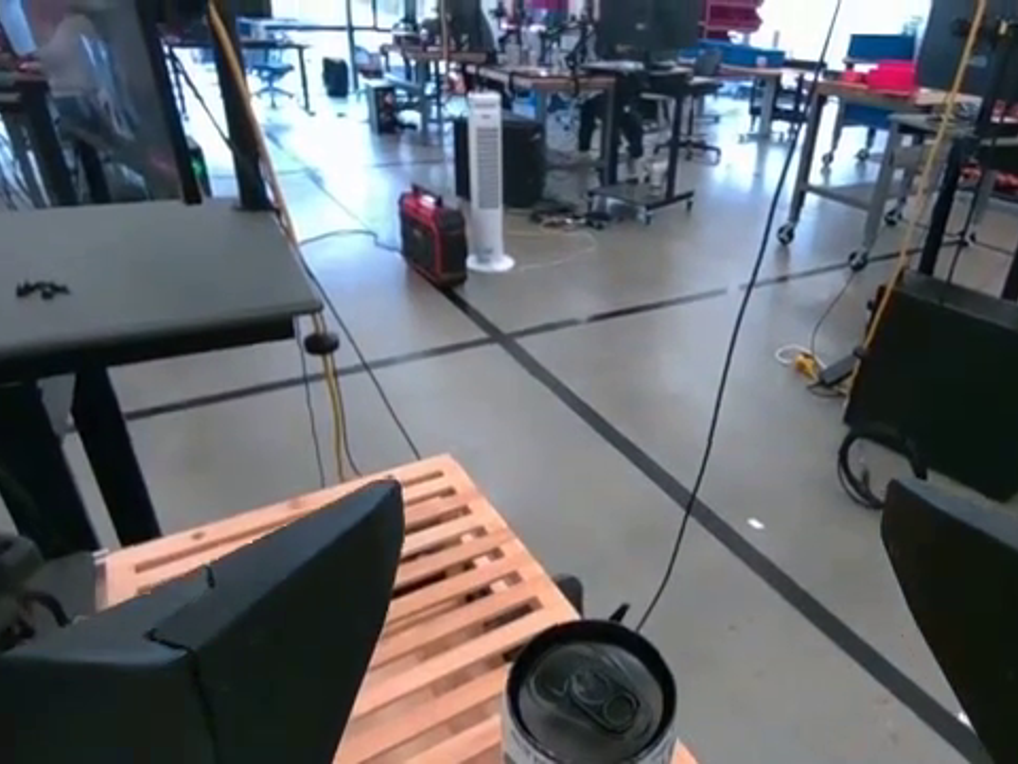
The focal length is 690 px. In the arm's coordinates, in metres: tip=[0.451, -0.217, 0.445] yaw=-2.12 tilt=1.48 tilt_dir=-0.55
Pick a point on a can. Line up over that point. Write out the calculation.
Can: at (588, 699)
Spot straight below the gripper: below the picture
Gap right in the picture ≈ -0.005 m
Gap up in the picture ≈ 0.060 m
Picture right, in the arm's axes = (cos(yaw), sin(yaw)) = (cos(-2.12), sin(-2.12)) = (-0.522, -0.853)
Picture up, in the arm's axes = (-sin(yaw), cos(yaw)) = (0.853, -0.522)
Move = gap right · picture right + gap up · picture up = -0.005 · (-0.522, -0.853) + 0.060 · (0.853, -0.522) = (0.054, -0.027) m
Target = tip + move = (0.451, -0.217) + (0.054, -0.027) = (0.505, -0.244) m
Length of the move = √(0.054² + (-0.027)²) = 0.060 m
Lined up already (within 0.02 m)? 0.060 ≥ 0.02, so no
